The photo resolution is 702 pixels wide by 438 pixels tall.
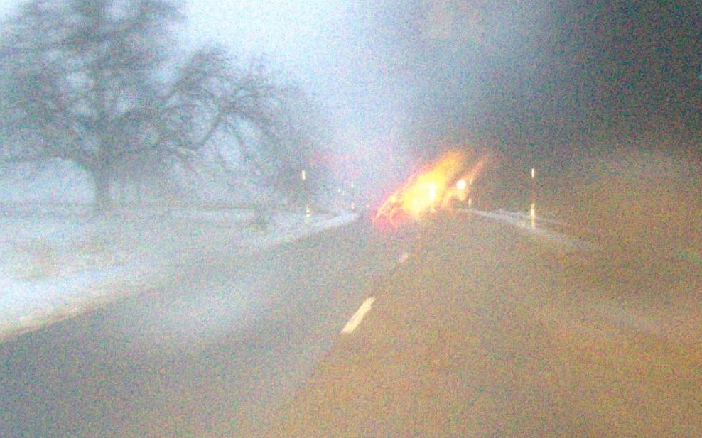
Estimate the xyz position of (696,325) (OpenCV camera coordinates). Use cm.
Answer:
(396, 118, 1289)

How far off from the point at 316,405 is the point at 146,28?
38.8m

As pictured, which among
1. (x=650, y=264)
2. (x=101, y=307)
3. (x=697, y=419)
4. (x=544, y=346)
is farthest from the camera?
(x=650, y=264)

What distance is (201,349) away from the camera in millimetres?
11121

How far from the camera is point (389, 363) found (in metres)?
10.5

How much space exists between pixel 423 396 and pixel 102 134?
128 ft

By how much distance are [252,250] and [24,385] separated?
19.2 metres

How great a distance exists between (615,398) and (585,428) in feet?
4.28

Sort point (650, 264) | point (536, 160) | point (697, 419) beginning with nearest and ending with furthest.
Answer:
point (697, 419) < point (650, 264) < point (536, 160)

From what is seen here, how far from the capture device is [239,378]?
385 inches

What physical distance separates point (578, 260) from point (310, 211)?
21675 mm

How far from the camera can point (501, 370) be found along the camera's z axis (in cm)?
1011

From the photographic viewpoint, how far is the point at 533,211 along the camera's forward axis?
150 ft

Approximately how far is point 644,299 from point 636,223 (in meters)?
28.5

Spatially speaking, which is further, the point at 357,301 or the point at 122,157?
the point at 122,157

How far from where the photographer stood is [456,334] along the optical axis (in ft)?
40.7

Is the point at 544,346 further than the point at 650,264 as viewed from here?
No

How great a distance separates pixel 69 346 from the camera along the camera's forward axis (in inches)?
462

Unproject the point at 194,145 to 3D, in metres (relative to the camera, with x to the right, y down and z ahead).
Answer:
(-6.08, -2.76, 45.83)

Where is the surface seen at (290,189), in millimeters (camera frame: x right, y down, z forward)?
(-2325, -1127, 45748)

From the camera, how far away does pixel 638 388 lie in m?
9.00

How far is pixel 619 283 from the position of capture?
19.0m

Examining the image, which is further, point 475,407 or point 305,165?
point 305,165
